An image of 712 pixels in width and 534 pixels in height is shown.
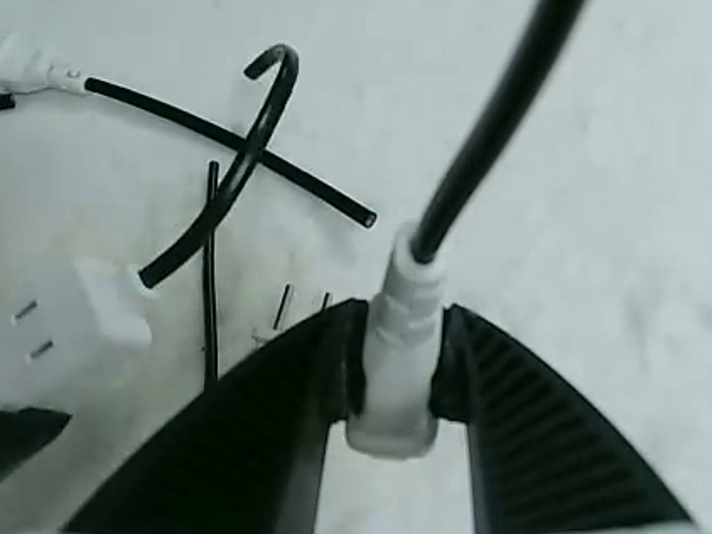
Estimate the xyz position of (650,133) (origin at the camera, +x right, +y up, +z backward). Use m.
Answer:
(0.097, 0.044, -0.242)

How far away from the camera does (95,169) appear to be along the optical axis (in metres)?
0.284

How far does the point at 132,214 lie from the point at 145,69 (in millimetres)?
62

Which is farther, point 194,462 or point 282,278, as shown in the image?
point 282,278

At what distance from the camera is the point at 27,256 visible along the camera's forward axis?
27.5 centimetres

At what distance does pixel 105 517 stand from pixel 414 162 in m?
0.186

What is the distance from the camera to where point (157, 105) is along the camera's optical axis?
285 mm

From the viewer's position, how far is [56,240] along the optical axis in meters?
0.276

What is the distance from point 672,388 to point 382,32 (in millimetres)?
162

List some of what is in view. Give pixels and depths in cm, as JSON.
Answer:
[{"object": "held plug", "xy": [392, 391], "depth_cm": 12.9}]

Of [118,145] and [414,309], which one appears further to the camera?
[118,145]

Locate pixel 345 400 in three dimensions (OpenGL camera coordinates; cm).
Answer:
(-0.2, -2.2, -12.8)

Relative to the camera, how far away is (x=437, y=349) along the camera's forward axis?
127 millimetres

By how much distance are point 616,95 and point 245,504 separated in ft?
0.681

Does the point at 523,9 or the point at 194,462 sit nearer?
the point at 194,462

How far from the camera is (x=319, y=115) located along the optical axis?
27.2 cm

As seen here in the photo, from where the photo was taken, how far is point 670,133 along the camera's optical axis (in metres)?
0.241

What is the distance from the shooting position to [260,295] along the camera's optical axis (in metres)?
0.252
